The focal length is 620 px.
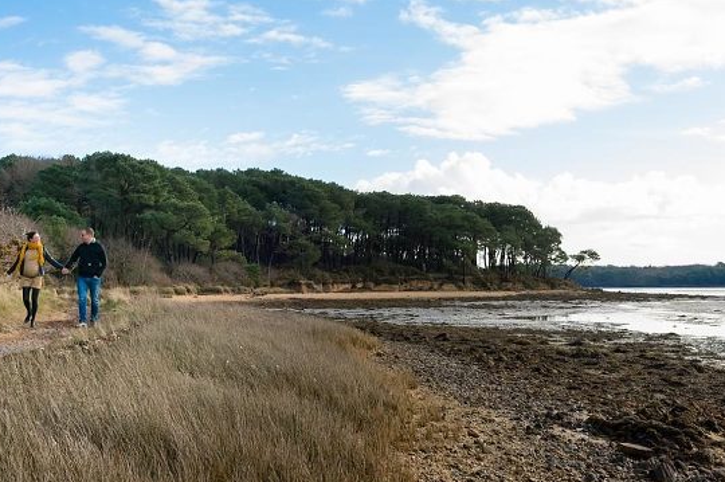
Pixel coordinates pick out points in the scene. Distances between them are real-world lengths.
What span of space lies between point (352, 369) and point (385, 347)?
31.1 feet

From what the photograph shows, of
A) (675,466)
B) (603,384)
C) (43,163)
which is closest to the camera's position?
(675,466)

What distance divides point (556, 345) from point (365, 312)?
20.9 m

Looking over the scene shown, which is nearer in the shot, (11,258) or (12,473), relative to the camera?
(12,473)

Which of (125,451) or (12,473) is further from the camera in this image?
(125,451)

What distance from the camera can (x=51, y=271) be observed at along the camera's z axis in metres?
31.0

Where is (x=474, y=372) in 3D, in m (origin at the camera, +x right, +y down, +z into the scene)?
(2.69, 3.20, 15.28)

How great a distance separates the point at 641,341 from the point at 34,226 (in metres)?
28.3

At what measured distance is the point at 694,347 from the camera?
22.1 meters

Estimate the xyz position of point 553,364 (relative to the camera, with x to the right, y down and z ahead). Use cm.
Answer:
(507, 331, 1706)

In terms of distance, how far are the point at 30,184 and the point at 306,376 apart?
61103 mm

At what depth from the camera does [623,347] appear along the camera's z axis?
21567 mm

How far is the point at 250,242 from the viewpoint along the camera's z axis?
246 ft

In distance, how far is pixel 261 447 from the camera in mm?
5149

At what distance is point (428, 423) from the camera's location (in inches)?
352

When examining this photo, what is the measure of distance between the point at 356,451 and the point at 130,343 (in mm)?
5749

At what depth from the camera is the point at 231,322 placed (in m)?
15.6

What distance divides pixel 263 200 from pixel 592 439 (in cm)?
7020

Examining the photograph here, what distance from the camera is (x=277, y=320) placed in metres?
20.1

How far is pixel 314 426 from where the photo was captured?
6.14 meters

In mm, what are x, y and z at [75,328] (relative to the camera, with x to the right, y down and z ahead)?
(-6337, 1931, 13107)

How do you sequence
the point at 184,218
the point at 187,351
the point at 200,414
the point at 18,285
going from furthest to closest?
the point at 184,218 > the point at 18,285 > the point at 187,351 > the point at 200,414

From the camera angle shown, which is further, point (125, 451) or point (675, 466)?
point (675, 466)
